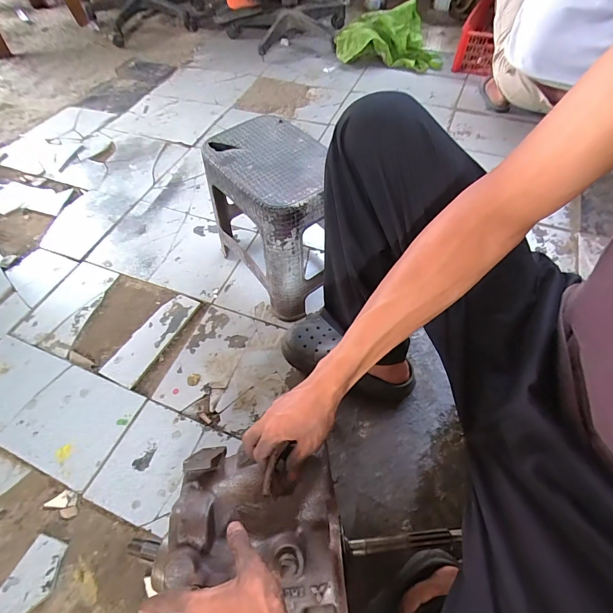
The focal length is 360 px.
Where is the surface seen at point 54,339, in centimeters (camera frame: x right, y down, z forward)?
(-57.3, 7.4, 81.7)

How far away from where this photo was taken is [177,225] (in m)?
1.012

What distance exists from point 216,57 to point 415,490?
1838 mm

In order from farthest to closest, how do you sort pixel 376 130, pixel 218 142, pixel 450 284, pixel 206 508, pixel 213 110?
pixel 213 110, pixel 218 142, pixel 206 508, pixel 376 130, pixel 450 284

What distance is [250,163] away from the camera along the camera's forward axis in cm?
67.3

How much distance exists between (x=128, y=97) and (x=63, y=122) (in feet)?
0.876

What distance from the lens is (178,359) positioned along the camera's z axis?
0.783 m

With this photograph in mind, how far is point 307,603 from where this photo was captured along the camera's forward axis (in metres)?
0.409

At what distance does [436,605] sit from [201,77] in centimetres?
179.2

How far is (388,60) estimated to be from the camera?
1452 millimetres

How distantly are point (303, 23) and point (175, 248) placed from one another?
1383 millimetres

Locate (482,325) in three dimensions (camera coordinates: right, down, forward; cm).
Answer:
(20.3, 2.2, 41.4)

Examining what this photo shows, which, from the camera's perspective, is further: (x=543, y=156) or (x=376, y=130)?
(x=376, y=130)

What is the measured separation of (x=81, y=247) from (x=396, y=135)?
930 mm

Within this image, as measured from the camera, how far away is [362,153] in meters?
0.400

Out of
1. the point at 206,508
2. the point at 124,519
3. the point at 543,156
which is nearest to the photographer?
the point at 543,156

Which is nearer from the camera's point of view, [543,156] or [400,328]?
[543,156]

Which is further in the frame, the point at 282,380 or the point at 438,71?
the point at 438,71

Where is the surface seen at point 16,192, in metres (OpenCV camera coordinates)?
(-0.913, -0.360, 1.128)

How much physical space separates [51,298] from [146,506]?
573 mm

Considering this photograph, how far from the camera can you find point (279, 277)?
28.49 inches

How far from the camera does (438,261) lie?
342mm

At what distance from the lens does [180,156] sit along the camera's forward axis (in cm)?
118.5
